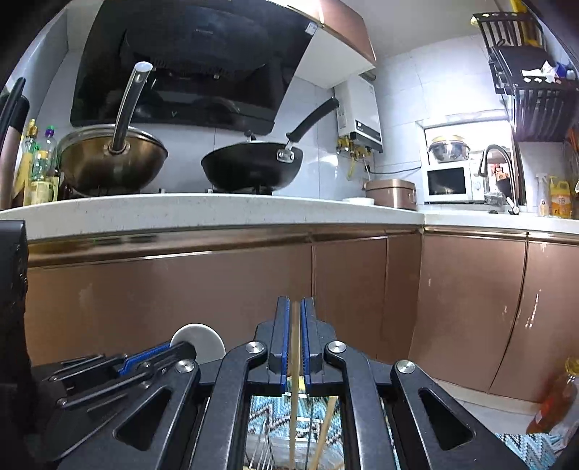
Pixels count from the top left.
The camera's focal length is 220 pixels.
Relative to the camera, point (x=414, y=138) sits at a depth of 1254 mm.
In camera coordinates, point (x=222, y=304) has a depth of 317 mm.
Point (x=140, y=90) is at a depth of 214 mm.
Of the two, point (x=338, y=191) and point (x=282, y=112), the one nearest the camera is point (x=282, y=112).
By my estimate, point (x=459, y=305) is 667 mm from the camera.
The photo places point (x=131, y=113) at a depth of 256 mm.
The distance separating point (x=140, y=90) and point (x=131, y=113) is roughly 63 mm.
